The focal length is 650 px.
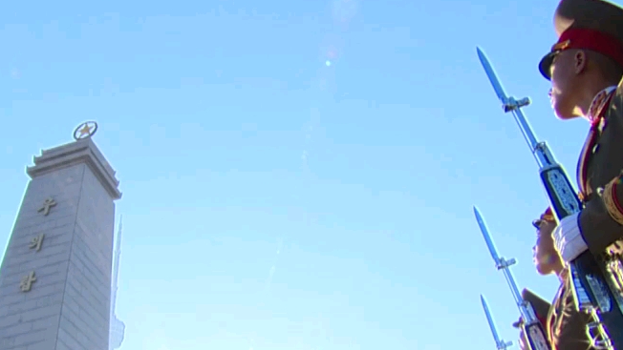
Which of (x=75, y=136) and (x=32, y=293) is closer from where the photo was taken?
(x=32, y=293)

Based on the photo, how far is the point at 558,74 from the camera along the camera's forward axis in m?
2.84

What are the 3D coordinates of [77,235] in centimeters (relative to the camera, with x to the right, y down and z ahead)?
(-371, 96, 996)

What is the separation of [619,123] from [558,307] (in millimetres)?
1428

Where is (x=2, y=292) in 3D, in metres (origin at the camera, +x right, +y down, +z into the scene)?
(-4.61, 1.75, 9.23)

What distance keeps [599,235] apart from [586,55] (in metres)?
1.00

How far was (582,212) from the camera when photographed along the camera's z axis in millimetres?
2163

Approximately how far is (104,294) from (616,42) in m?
9.22

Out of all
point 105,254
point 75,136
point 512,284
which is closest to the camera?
point 512,284

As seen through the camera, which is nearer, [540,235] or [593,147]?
[593,147]

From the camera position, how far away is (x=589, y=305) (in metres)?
2.16

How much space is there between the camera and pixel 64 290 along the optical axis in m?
8.99

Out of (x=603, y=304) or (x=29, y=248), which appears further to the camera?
(x=29, y=248)

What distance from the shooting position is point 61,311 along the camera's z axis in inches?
344

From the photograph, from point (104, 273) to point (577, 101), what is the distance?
9.16 metres

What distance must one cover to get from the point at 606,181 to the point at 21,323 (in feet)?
27.4

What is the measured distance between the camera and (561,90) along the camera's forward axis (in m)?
2.83

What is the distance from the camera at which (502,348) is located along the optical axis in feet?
34.6

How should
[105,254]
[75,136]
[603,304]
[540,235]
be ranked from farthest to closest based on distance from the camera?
[75,136]
[105,254]
[540,235]
[603,304]

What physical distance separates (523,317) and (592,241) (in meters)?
2.97

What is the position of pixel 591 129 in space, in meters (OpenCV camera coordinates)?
(1.06, -0.17, 2.56)

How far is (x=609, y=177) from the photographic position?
2.33 metres

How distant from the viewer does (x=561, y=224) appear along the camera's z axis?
7.37ft
